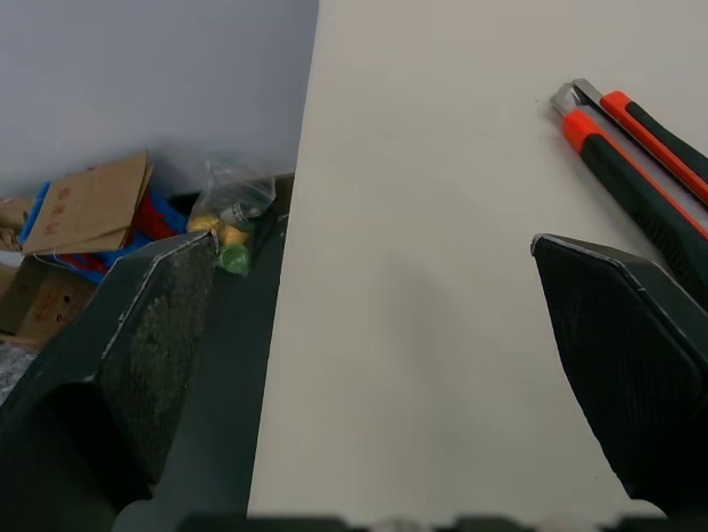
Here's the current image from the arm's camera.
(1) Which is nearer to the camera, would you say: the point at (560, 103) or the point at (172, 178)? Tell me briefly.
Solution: Looks like the point at (560, 103).
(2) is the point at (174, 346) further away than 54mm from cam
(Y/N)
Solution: Y
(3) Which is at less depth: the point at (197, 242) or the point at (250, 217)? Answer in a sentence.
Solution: The point at (197, 242) is closest.
